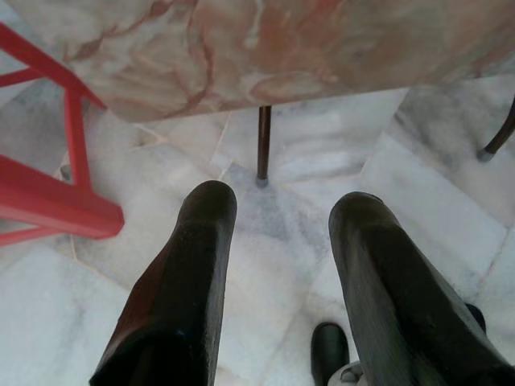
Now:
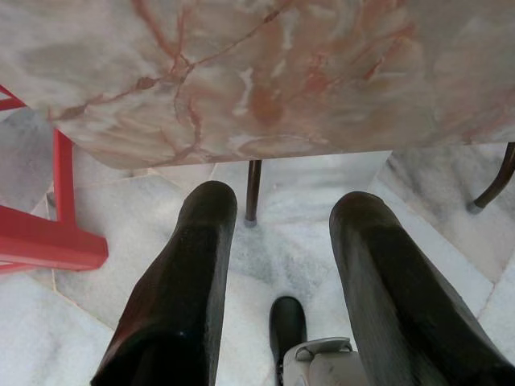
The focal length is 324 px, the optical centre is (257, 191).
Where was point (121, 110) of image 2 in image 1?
[135, 44]
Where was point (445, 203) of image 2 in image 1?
[455, 152]
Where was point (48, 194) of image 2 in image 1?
[62, 167]
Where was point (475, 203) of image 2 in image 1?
[485, 149]
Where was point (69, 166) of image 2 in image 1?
[81, 134]
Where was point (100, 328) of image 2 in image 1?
[121, 293]
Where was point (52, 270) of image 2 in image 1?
[71, 239]
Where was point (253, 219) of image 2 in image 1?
[264, 178]
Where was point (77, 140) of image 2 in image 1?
[92, 86]
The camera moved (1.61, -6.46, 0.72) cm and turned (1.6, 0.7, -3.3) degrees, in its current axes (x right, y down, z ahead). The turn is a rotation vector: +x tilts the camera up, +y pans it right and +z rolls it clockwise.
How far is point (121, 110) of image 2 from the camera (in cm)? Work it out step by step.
In image 1: (135, 44)
Lens distortion: small
With the camera's turn undone = (135, 44) rotated by (-1.6, -0.7, 3.3) degrees = (140, 47)
Parallax in y = 47 - 110 = -63 px
Pixels from centre = 47 - 191 = -144 px
Depth = (focal length * move down - pixels from centre * move ahead) / parallax = (324 * (-6.46) - (-144) * 0.72) / (-63) = (-2093.04 - (-103.68)) / (-63) = -1989.36 / (-63) = 31.6 cm
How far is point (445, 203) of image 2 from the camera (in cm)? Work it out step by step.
In image 1: (455, 152)
Lens distortion: small
With the camera's turn undone = (455, 152) rotated by (-1.6, -0.7, 3.3) degrees = (451, 173)
Parallax in y = 173 - 203 = -30 px
Pixels from centre = 173 - 191 = -18 px
Depth = (focal length * move down - pixels from centre * move ahead) / parallax = (324 * (-6.46) - (-18) * 0.72) / (-30) = (-2093.04 - (-12.96)) / (-30) = -2080.08 / (-30) = 69.3 cm
